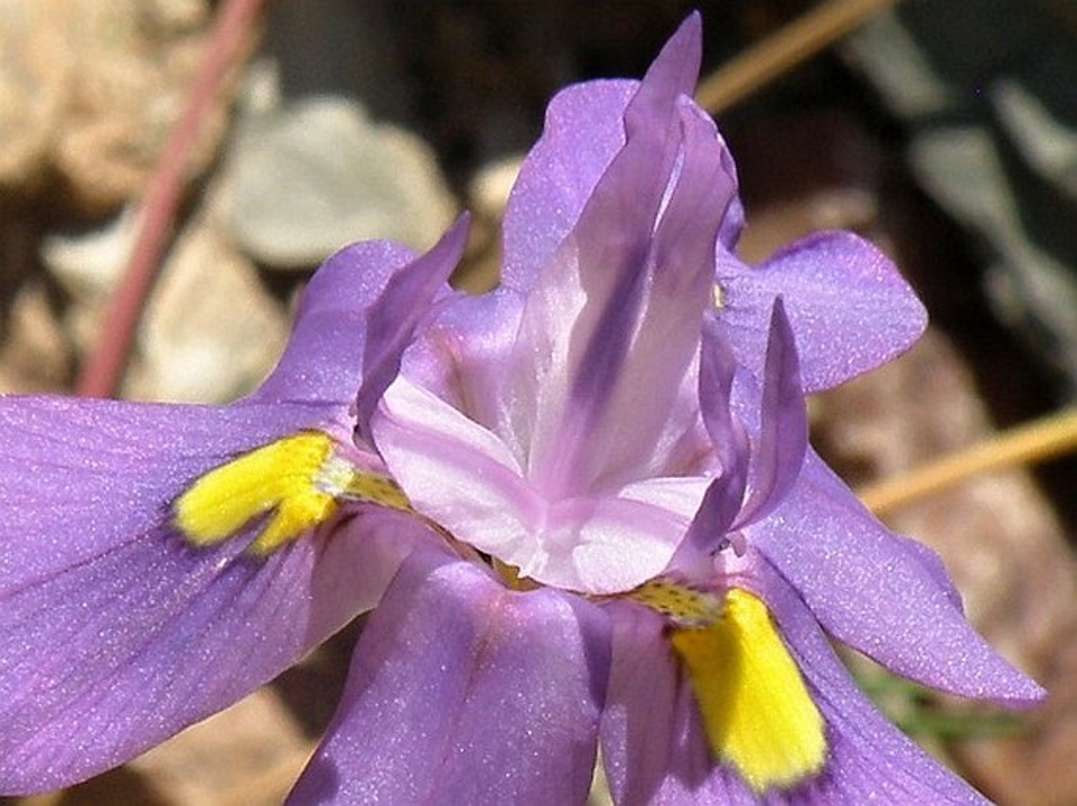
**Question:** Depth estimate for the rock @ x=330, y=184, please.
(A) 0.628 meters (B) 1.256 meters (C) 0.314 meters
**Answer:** (C)

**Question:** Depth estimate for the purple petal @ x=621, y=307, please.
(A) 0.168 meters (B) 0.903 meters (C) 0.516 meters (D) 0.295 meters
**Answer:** (A)

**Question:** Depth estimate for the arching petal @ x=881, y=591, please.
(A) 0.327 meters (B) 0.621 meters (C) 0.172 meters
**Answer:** (C)

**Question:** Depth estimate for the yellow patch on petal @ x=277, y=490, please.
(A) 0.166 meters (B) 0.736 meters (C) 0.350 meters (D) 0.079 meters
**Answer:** (A)

